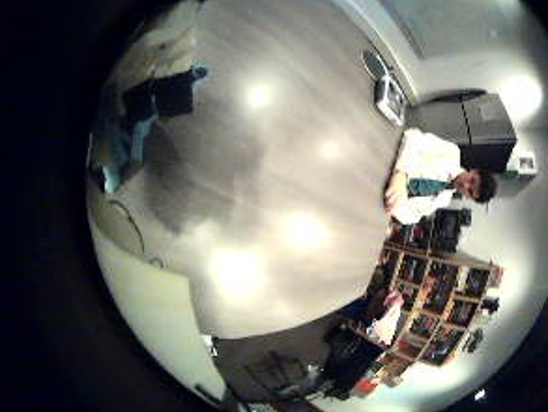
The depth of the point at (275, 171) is 256 mm.
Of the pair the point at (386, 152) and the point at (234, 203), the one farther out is the point at (386, 152).
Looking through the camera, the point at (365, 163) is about 328 mm away.
